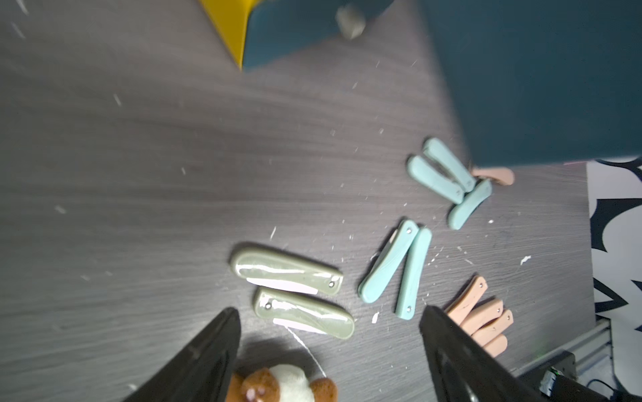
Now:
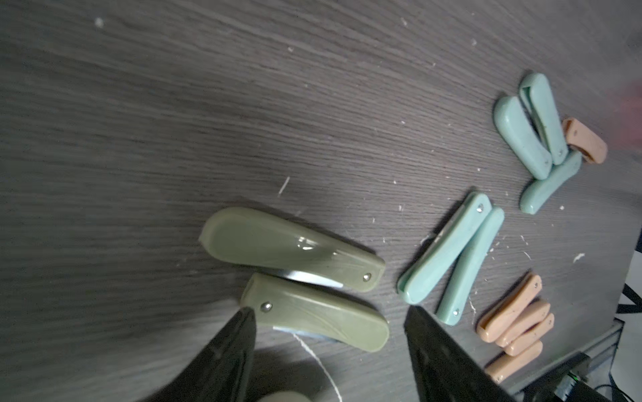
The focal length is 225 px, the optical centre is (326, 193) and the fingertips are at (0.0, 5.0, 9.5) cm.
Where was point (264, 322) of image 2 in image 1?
[268, 317]
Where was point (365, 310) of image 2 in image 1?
[334, 308]
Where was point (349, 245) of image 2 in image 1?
[318, 264]
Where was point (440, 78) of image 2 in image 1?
[362, 156]
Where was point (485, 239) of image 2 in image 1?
[419, 252]
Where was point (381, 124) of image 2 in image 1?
[327, 189]
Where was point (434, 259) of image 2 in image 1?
[379, 269]
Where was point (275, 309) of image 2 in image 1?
[273, 308]
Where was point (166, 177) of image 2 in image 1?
[211, 236]
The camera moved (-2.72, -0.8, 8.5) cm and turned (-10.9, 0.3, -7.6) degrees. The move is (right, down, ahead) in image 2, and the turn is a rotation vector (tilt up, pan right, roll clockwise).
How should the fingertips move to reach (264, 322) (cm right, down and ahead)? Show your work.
In image 1: (268, 317)
Lens distortion: small
With the camera's turn undone = (268, 317) rotated by (10.9, -0.3, 7.6) degrees = (259, 258)
Parallax in y = 258 - 322 = -64 px
Pixels from centre = 258 - 193 = 65 px
Depth = (focal length × move down - pixels from centre × move ahead) / parallax = (225 × (-0.8) - 65 × 8.5) / (-64) = (-180 - 552.5) / (-64) = -732.5 / (-64) = 11.4 cm
Right of the camera ≈ -3.1 cm
Down from the camera ≈ 6.1 cm
Offset = (right, down, depth) - fingertips = (-3.1, 6.1, 11.4) - (0.0, 5.0, 9.5) = (-3.1, 1.1, 1.9) cm
Between the fingers? maybe
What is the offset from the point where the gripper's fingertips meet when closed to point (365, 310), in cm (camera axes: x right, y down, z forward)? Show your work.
In image 1: (334, 308)
Lens distortion: small
With the camera's turn undone = (334, 308) rotated by (10.9, -0.3, 7.6) degrees = (321, 258)
Parallax in y = 258 - 310 = -52 px
Pixels from centre = 258 - 193 = 65 px
Depth = (focal length × move down - pixels from centre × move ahead) / parallax = (225 × (-0.8) - 65 × 8.5) / (-52) = (-180 - 552.5) / (-52) = -732.5 / (-52) = 14.1 cm
Right of the camera ≈ 2.4 cm
Down from the camera ≈ 6.8 cm
Offset = (right, down, depth) - fingertips = (2.4, 6.8, 14.1) - (0.0, 5.0, 9.5) = (2.4, 1.8, 4.6) cm
Between the fingers? no
